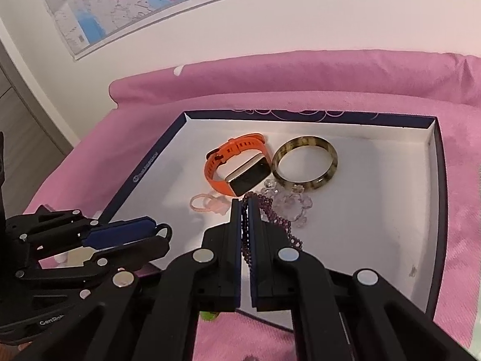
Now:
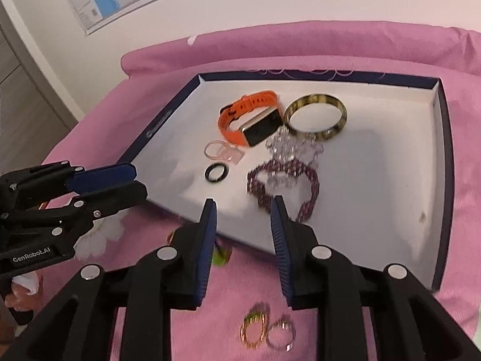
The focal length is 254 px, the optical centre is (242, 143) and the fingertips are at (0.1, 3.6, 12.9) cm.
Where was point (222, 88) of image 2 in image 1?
[209, 127]
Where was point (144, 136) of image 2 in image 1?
[131, 181]
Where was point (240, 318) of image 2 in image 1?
out of view
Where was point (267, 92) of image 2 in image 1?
[255, 135]
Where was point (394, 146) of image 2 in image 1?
[387, 194]
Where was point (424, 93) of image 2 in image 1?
[419, 133]
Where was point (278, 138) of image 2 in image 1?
[265, 191]
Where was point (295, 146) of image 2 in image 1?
[282, 199]
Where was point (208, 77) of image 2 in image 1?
[194, 115]
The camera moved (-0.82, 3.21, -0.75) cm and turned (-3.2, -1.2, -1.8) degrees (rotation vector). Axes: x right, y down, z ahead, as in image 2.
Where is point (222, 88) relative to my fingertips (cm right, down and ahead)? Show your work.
Same point in image 1: (209, 127)
Lens distortion: small
Corrected for the turn = (209, 127) rotated by (3.2, 1.2, 1.8) degrees = (215, 112)
Parallax in y = 112 - 88 = 24 px
Pixels from centre = 112 - 143 = -31 px
Depth = (focal length * move down - pixels from centre * move ahead) / parallax = (254 * 3.21 - (-31) * (-0.75)) / 24 = (815.34 - 23.25) / 24 = 792.09 / 24 = 33.0 cm
Right of the camera ~ -2.6 cm
Down from the camera ~ -7.3 cm
From the fingertips = (right, down, depth) - fingertips = (-2.6, -7.3, 33.0) - (0.1, 3.6, 12.9) = (-2.7, -10.9, 20.1) cm
Would the fingertips close on that exact spot? no
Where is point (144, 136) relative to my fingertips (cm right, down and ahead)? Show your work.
Same point in image 1: (131, 181)
Lens distortion: too large to triangulate
Depth by eye ~ 27.8 cm
Right of the camera ~ -11.3 cm
Down from the camera ~ -0.8 cm
From the fingertips = (right, down, depth) - fingertips = (-11.3, -0.8, 27.8) - (0.1, 3.6, 12.9) = (-11.4, -4.4, 14.9) cm
Would the fingertips close on that exact spot? no
